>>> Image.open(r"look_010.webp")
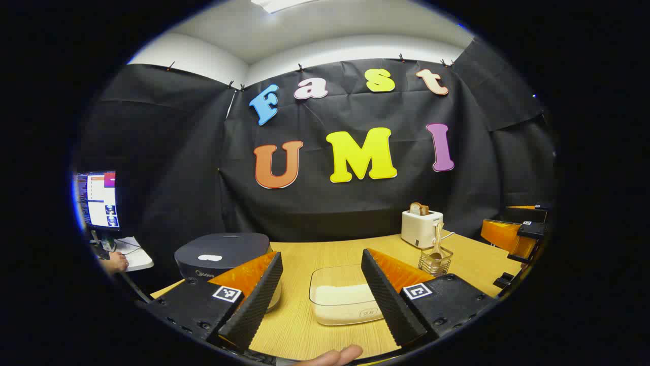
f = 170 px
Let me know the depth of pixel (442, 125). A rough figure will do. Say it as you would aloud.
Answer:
Six hundred forty-eight millimetres.
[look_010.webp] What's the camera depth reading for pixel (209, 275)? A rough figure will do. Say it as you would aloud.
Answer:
One hundred seventy-one millimetres.
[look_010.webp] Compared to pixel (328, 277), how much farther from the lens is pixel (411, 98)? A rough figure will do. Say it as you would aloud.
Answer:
Two hundred fifty-five millimetres.
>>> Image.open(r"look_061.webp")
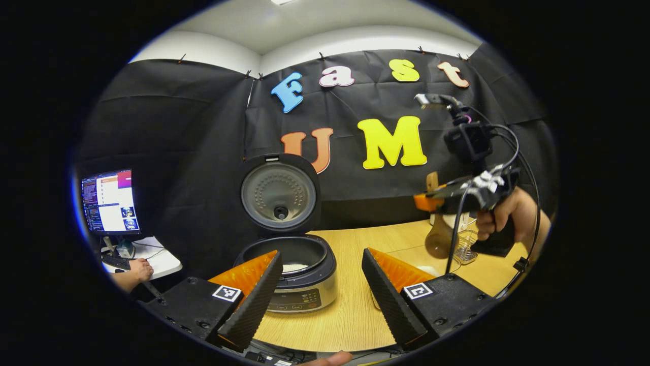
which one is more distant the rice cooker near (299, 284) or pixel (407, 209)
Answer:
Pixel (407, 209).
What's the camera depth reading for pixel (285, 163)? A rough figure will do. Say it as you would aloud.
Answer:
Three hundred seventy-three millimetres.
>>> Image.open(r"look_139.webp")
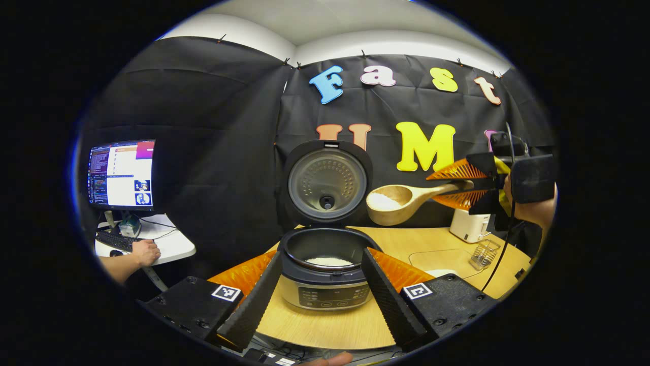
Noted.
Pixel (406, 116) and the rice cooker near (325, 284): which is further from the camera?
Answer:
Pixel (406, 116).
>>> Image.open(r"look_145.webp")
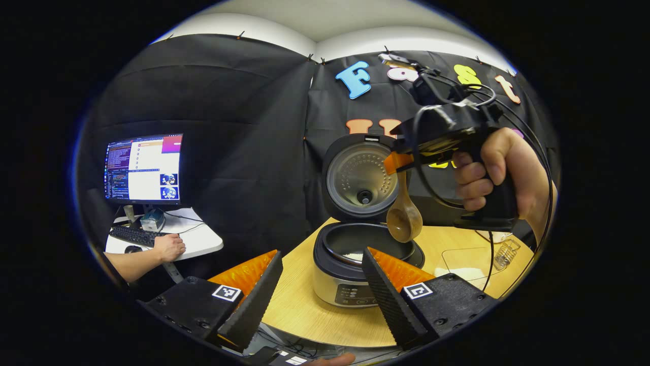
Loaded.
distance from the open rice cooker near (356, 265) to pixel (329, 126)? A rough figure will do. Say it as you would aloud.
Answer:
Eight hundred eighty-one millimetres.
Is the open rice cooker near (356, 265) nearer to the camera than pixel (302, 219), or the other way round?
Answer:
The open rice cooker near (356, 265).
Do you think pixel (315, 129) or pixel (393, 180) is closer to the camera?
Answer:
Pixel (393, 180).
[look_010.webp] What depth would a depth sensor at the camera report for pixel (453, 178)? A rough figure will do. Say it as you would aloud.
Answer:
Six hundred fifty-five millimetres.
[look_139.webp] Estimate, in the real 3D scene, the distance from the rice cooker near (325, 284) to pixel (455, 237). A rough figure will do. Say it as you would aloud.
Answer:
Seven hundred forty-five millimetres.
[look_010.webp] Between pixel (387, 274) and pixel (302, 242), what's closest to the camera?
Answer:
Pixel (387, 274).
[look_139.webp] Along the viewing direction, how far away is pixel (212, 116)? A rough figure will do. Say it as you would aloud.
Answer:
Six hundred twenty-nine millimetres.
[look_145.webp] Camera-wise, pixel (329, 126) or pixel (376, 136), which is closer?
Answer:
Pixel (376, 136).
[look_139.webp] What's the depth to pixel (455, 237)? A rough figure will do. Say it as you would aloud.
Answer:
Five hundred fifty millimetres.
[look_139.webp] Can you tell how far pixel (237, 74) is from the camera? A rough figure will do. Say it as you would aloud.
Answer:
Six hundred forty-five millimetres.
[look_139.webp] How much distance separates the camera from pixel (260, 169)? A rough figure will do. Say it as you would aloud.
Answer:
Nine hundred eight millimetres.
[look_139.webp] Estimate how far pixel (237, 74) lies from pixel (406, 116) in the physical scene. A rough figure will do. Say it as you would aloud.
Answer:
One thousand twenty-three millimetres.
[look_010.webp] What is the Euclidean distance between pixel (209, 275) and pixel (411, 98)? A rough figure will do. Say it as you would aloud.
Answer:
One thousand one hundred seven millimetres.
